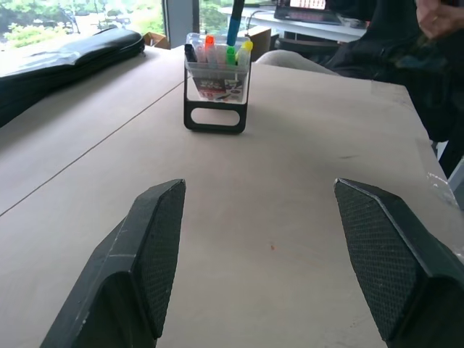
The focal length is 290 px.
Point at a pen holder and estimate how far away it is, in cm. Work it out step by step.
Location: (221, 83)
Opposite edges: (216, 132), (217, 63)
Size in pixels = sqrt((217 - 216)^2 + (132 - 63)^2) = 69 px
Actual size ≈ 8.2 cm
Depth = focal length * actual size / size in pixels = 290 * 8.2 / 69 = 34.5 cm
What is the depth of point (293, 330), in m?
0.166
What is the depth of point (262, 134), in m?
0.357
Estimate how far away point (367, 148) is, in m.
0.343
